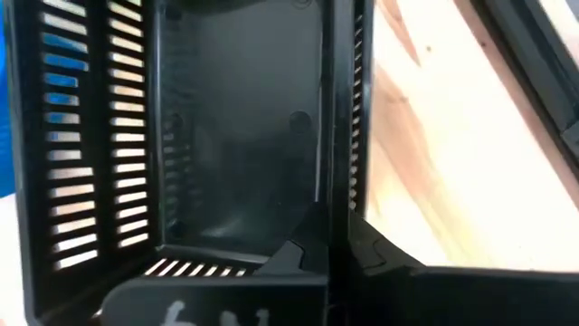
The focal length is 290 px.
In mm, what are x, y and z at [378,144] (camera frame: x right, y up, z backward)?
(64, 14, -213)

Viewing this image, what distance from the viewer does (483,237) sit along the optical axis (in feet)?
0.693

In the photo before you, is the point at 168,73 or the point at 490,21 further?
the point at 490,21

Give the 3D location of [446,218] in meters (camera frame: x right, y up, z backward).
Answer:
(0.115, -0.040, -0.213)

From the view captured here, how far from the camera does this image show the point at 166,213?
0.167m

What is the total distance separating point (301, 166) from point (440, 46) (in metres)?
0.143

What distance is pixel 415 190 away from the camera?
21.4cm

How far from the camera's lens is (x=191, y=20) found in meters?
0.152

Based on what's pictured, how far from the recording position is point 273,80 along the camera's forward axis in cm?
14.4

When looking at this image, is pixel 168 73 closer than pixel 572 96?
Yes

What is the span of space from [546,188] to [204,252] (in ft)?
0.767

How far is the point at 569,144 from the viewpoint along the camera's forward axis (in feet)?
0.591

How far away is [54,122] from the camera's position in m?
0.120

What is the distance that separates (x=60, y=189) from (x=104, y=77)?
0.057 meters

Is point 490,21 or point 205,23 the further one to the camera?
point 490,21

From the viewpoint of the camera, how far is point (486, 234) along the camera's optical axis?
0.211 metres

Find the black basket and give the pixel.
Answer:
(339, 181)

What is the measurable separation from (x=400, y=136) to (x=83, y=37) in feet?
0.641
